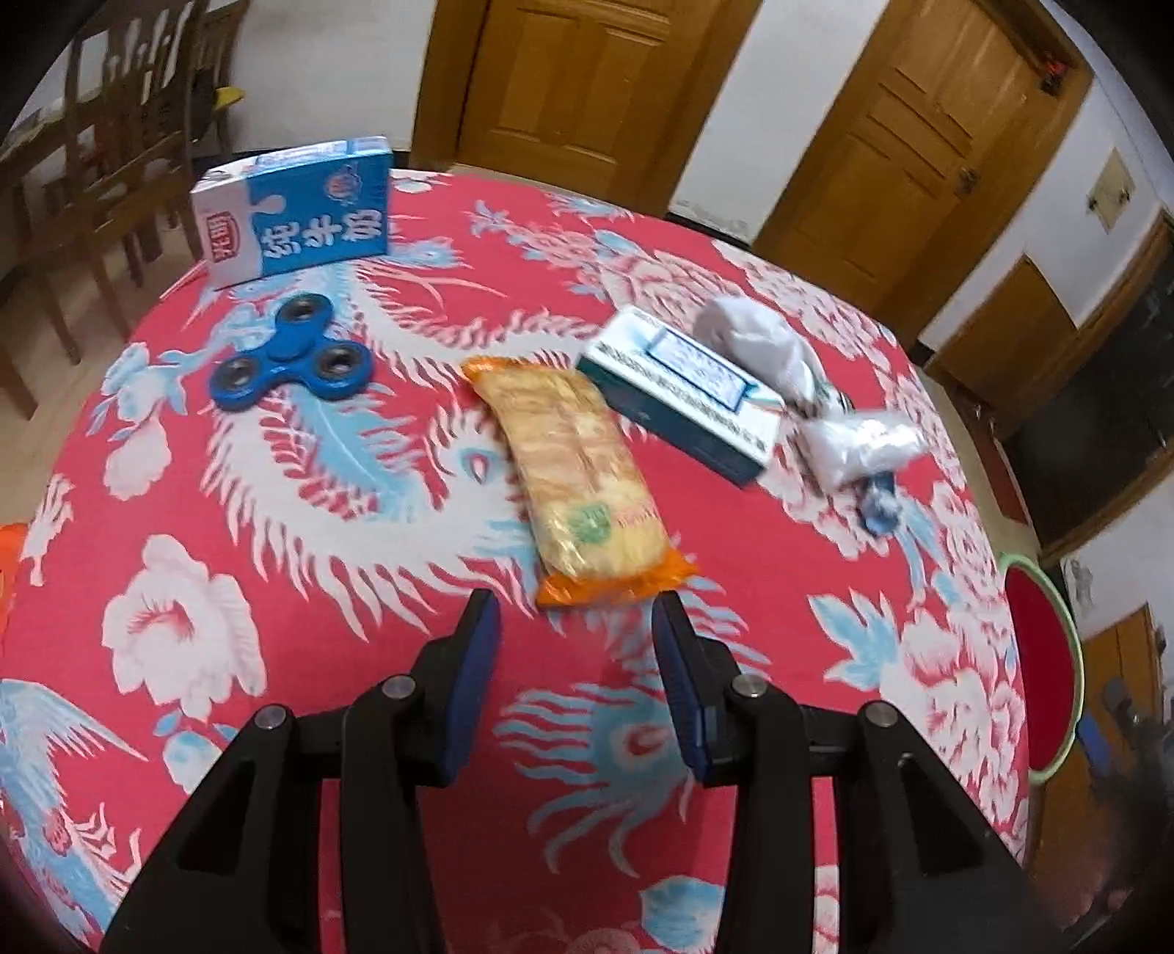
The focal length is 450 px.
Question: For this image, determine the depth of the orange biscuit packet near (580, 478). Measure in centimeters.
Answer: 14 cm.

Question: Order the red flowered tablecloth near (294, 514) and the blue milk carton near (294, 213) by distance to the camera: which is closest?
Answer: The red flowered tablecloth.

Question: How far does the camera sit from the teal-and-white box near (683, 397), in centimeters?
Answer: 18 cm.

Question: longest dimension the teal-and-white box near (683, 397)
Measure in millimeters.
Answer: 88 mm.

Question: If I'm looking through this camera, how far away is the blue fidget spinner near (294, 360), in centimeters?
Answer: 15 cm.

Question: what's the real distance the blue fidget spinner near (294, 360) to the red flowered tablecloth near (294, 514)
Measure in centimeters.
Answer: 7 cm.

